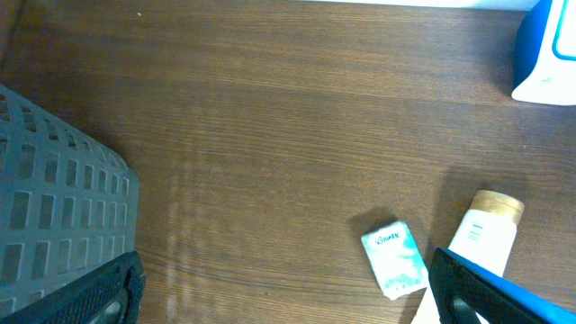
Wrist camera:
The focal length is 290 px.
Is the grey slotted basket at 68,181 further left than the gripper is? (yes/no) -> yes
If the end effector travels 9 cm straight along where it's pointed, does it stop short of the white tube at 484,237? (yes/no) -> yes
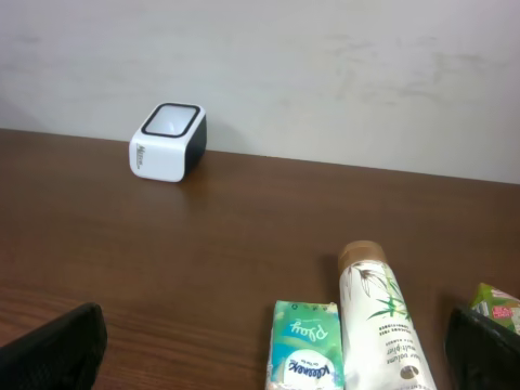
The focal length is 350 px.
Is the packet at 304,359 further left than the gripper is? (yes/no) -> no
If the end effector travels 4 cm straight along where it's pointed, does it stop short of the packet at 304,359? (yes/no) -> yes
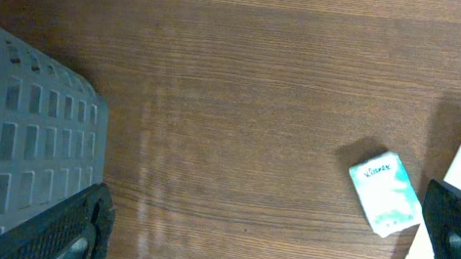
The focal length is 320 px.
Is the grey slotted basket at 31,109 further left than the gripper is? (yes/no) -> yes
If the end effector travels 6 cm straight along where it's pointed, does it stop short of the grey slotted basket at 31,109? (yes/no) -> yes
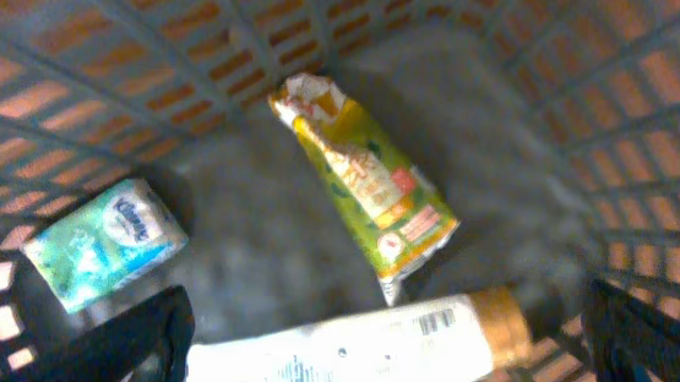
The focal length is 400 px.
Is the packet at 86,268 further left than the gripper is? (yes/no) -> yes
If the end effector travels 25 cm straight along where it's pointed, does it stop short of the packet at 86,268? (yes/no) -> no
